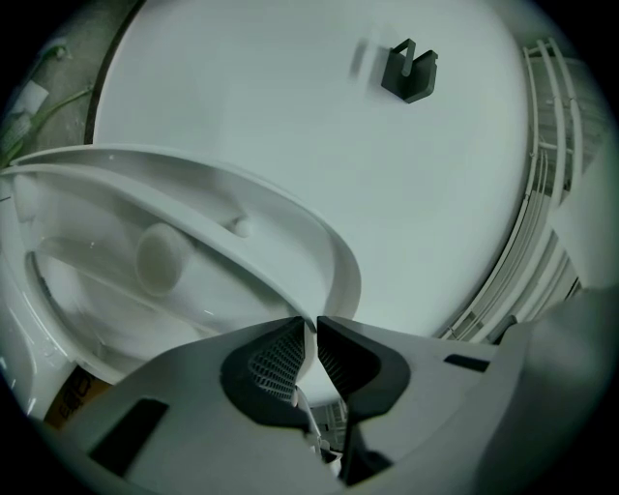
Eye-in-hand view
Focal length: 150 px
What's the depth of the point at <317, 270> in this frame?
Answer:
Approximately 0.178 m.
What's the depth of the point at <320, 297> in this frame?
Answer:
Approximately 0.200 m.
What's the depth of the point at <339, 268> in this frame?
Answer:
Approximately 0.184 m.
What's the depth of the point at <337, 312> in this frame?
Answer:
Approximately 0.209 m.
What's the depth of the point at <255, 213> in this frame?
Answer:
Approximately 0.136 m.
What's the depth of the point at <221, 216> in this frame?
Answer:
Approximately 0.127 m.
